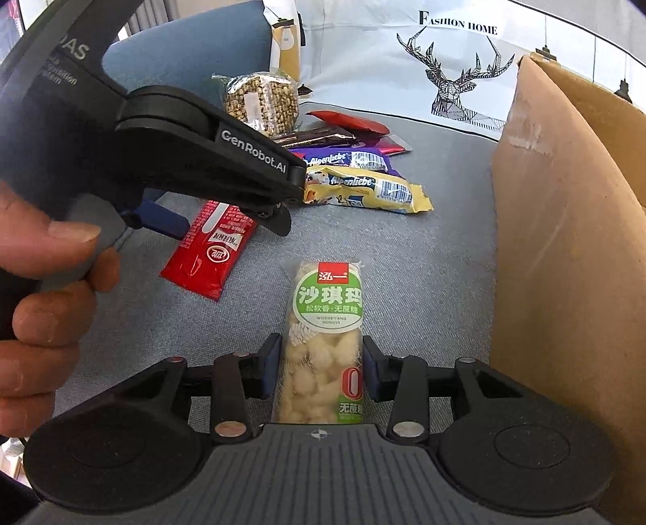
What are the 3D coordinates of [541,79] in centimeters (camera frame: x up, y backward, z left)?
(12.6, -12.7, -14.5)

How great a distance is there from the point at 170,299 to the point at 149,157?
0.435ft

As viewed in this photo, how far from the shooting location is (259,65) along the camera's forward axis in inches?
13.34

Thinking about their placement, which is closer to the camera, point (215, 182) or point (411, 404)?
point (411, 404)

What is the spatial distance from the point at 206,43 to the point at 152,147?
0.28 meters

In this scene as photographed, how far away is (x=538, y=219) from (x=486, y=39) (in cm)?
39.2

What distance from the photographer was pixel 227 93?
279mm

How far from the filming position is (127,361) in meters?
0.17

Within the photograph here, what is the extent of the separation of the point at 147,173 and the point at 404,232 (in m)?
0.18

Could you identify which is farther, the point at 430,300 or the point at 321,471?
the point at 430,300

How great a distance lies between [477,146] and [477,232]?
141 mm

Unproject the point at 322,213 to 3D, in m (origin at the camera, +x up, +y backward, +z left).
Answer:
(0.047, -0.242, -0.002)

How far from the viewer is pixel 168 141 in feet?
0.28

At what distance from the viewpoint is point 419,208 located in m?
0.23

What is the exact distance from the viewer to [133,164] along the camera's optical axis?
94 millimetres

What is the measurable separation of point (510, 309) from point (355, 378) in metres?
0.10

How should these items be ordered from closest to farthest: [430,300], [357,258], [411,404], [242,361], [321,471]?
1. [321,471]
2. [411,404]
3. [242,361]
4. [430,300]
5. [357,258]

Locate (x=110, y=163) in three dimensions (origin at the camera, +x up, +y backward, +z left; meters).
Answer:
(0.041, -0.088, 0.079)

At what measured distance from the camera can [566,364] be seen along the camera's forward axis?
0.250ft

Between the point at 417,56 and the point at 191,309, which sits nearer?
the point at 191,309

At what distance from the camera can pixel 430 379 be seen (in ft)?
0.28

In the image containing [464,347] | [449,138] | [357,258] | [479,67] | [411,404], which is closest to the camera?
[411,404]

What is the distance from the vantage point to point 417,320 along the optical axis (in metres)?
0.18
